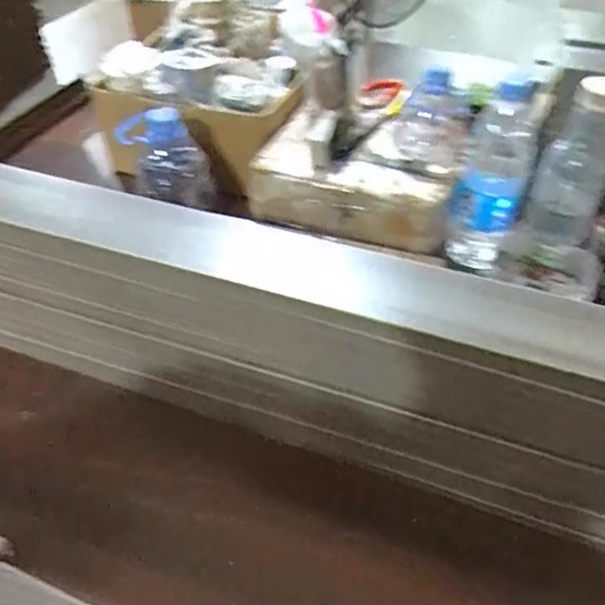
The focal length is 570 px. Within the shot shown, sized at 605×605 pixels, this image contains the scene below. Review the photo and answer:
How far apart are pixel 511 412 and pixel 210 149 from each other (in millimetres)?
494

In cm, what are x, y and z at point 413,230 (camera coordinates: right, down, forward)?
(11.8, -7.7, 60.9)

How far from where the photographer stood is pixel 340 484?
0.477m

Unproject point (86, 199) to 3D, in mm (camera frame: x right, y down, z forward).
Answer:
(-168, -80, 446)

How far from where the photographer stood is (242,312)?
393 mm

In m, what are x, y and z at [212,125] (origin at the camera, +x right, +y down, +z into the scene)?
(-0.108, -0.213, 0.693)

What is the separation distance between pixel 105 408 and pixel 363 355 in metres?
0.280

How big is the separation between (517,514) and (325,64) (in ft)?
1.611

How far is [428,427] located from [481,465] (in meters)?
0.050

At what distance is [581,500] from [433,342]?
0.593ft

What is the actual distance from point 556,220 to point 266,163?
0.326 metres

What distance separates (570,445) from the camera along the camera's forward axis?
14.99 inches

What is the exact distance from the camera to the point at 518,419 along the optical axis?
1.264 ft

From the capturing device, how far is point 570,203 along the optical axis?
2.009 feet

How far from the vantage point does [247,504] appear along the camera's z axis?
46.8 cm

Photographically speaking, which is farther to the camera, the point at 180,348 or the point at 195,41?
the point at 195,41

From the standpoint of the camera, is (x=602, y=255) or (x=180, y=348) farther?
(x=602, y=255)

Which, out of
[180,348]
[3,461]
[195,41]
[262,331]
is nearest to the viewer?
[262,331]

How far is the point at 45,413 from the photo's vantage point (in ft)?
1.752

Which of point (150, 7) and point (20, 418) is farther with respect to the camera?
point (150, 7)

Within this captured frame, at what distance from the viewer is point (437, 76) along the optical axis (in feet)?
2.100

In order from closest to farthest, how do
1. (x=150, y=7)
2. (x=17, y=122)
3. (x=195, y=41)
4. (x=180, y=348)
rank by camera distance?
(x=180, y=348), (x=195, y=41), (x=17, y=122), (x=150, y=7)

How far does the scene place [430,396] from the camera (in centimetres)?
39.5
